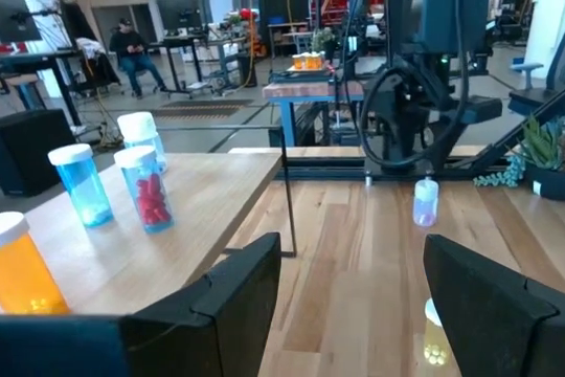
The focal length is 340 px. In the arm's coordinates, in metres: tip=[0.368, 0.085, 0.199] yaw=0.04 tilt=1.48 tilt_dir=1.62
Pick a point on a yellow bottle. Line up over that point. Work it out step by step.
Yellow bottle: pixel (25, 289)
Going straight down, the gripper lands: below the image
Gap right in the image ≈ -0.167 m
Gap up in the image ≈ 0.041 m
Image right, in the arm's axes = (cos(yaw), sin(yaw)) = (cos(0.04), sin(0.04)) = (0.999, 0.040)
Image up, in the arm's axes = (-sin(yaw), cos(yaw)) = (-0.040, 0.999)
Move = gap right × image right + gap up × image up = -0.167 × (0.999, 0.040) + 0.041 × (-0.040, 0.999) = (-0.168, 0.034) m
Target = tip + move = (0.368, 0.085) + (-0.168, 0.034) = (0.200, 0.119) m
Length of the move = √((-0.168)² + 0.034²) = 0.171 m
Lined up before the move (within 0.02 m)? 0.171 ≥ 0.02, so no
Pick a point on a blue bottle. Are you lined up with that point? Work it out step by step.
Blue bottle: pixel (69, 157)
Going straight down, the gripper lands: below the image
Gap right in the image ≈ -0.205 m
Gap up in the image ≈ 0.146 m
Image right, in the arm's axes = (cos(yaw), sin(yaw)) = (cos(0.04), sin(0.04)) = (0.999, 0.040)
Image up, in the arm's axes = (-sin(yaw), cos(yaw)) = (-0.040, 0.999)
Move = gap right × image right + gap up × image up = -0.205 × (0.999, 0.040) + 0.146 × (-0.040, 0.999) = (-0.211, 0.138) m
Target = tip + move = (0.368, 0.085) + (-0.211, 0.138) = (0.157, 0.223) m
Length of the move = √((-0.211)² + 0.138²) = 0.252 m
Lined up (within 0.02 m)? 0.252 ≥ 0.02, so no
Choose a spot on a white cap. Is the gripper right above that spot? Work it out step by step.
White cap: pixel (8, 221)
Going straight down, the gripper lands: below the image
Gap right in the image ≈ -0.163 m
Gap up in the image ≈ 0.048 m
Image right, in the arm's axes = (cos(yaw), sin(yaw)) = (cos(0.04), sin(0.04)) = (0.999, 0.040)
Image up, in the arm's axes = (-sin(yaw), cos(yaw)) = (-0.040, 0.999)
Move = gap right × image right + gap up × image up = -0.163 × (0.999, 0.040) + 0.048 × (-0.040, 0.999) = (-0.165, 0.041) m
Target = tip + move = (0.368, 0.085) + (-0.165, 0.041) = (0.203, 0.126) m
Length of the move = √((-0.165)² + 0.041²) = 0.170 m
Lined up (within 0.02 m)? 0.170 ≥ 0.02, so no
